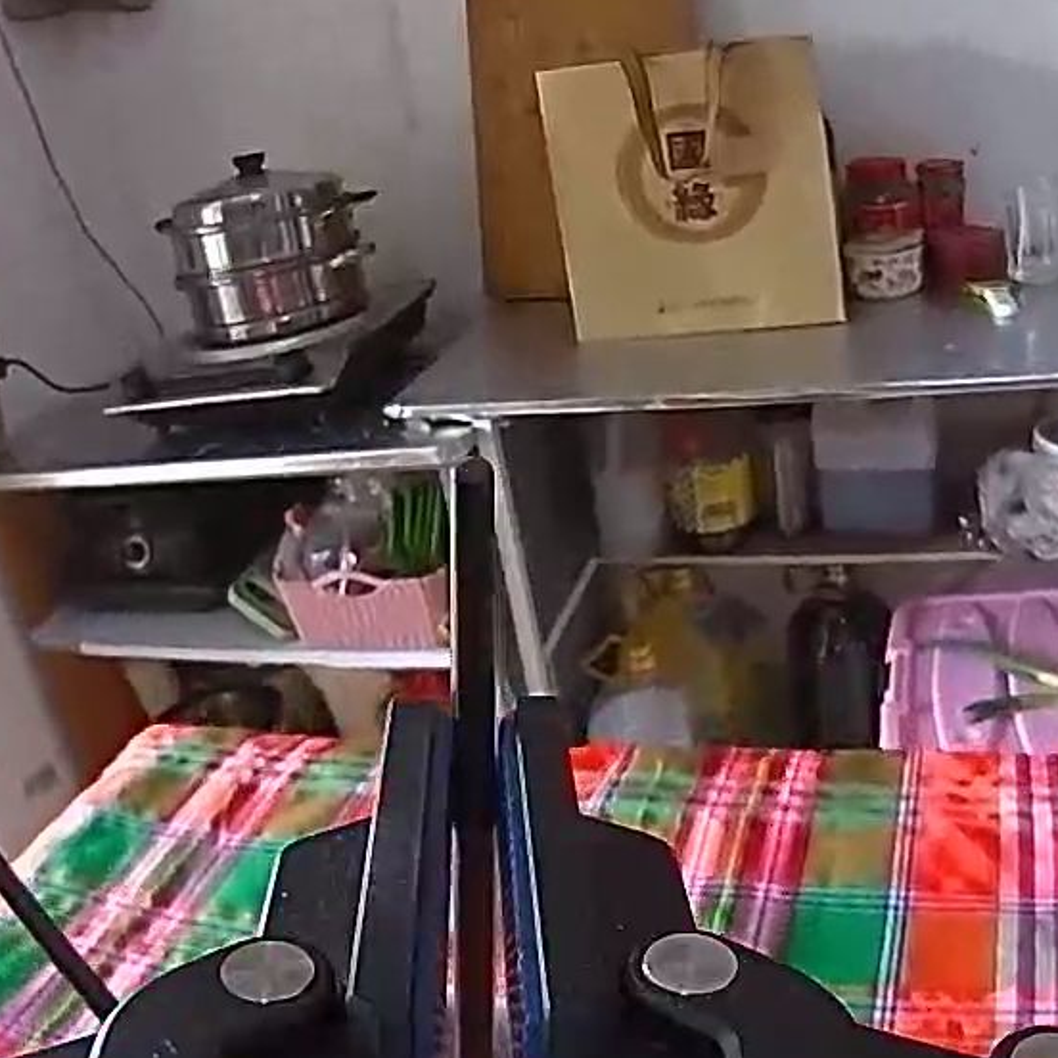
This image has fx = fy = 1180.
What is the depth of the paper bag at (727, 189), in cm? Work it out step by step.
Physical size ~ 30.6 cm
Edge pixels: (559, 211), (831, 176)
Apparent size = sqrt((831 - 559)**2 + (211 - 176)**2) = 274 px
Depth = focal length * physical size / apparent size = 1180 * 30.6 / 274 = 131.8 cm
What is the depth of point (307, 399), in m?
1.311
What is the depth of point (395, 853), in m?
0.091
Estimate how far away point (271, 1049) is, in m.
0.071
